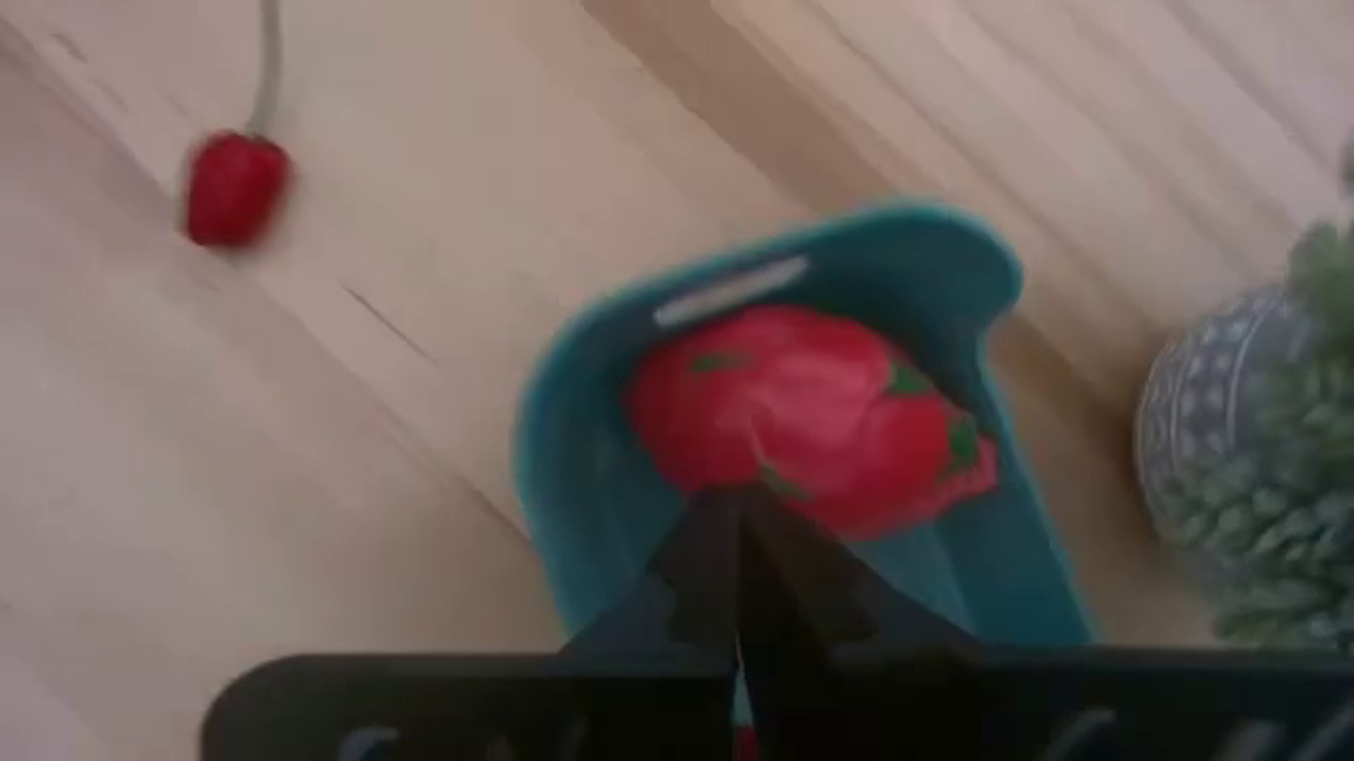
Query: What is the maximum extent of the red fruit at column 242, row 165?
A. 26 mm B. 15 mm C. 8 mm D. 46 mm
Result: A
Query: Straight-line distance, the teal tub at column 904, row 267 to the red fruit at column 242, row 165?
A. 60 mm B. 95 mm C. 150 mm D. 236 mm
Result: C
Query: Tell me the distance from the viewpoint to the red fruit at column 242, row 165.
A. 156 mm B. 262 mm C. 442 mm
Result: A
